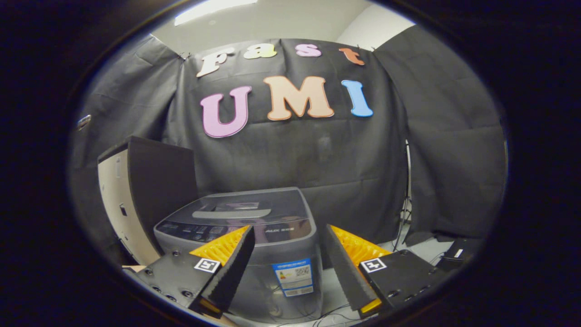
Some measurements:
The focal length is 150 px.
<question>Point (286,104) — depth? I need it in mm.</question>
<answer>Approximately 590 mm.</answer>
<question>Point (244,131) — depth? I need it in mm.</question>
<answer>Approximately 579 mm.</answer>
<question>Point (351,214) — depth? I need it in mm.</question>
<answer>Approximately 646 mm.</answer>
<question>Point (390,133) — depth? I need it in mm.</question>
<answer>Approximately 646 mm.</answer>
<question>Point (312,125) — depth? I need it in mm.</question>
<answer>Approximately 608 mm.</answer>
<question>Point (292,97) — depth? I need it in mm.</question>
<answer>Approximately 586 mm.</answer>
